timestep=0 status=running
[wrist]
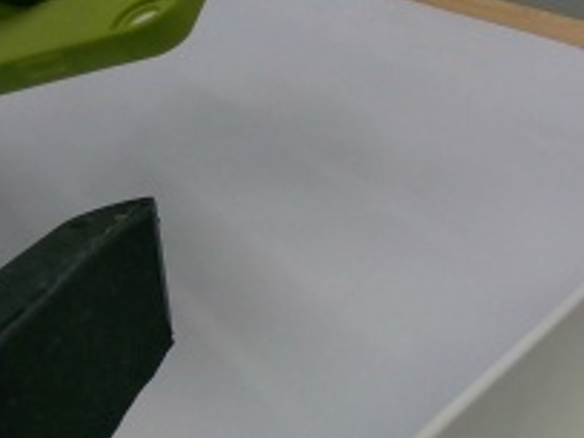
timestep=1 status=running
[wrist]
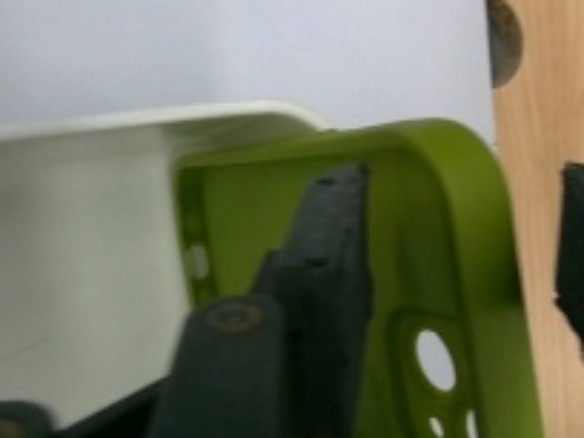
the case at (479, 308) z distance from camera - 3.7 inches
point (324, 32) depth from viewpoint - 9.6 inches
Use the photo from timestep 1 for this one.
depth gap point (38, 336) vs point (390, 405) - 3.3 inches
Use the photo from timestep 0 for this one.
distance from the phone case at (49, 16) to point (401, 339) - 8.1 inches
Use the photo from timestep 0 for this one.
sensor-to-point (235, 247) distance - 12.9 inches
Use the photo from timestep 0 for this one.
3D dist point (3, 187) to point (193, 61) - 7.3 inches
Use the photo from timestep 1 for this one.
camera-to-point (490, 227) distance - 3.7 inches
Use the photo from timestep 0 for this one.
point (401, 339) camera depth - 10.2 inches
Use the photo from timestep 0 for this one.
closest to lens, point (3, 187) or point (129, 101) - point (3, 187)
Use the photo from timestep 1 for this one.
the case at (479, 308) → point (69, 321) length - 6.4 inches
